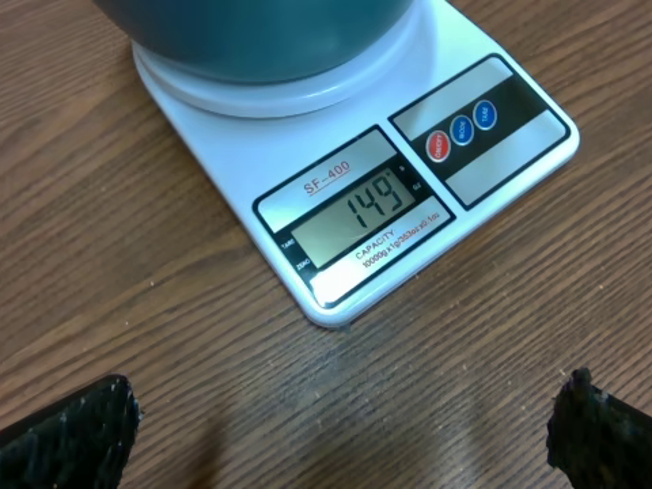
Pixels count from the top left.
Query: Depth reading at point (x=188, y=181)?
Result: Around 22 cm.
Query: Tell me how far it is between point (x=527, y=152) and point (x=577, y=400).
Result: Straight line: 13 cm.
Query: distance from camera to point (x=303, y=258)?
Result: Its depth is about 18 cm.
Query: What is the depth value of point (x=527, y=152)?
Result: It's roughly 19 cm from the lens.
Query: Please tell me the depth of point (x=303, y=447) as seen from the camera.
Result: 16 cm.
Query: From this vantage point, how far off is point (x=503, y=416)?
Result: Around 16 cm.
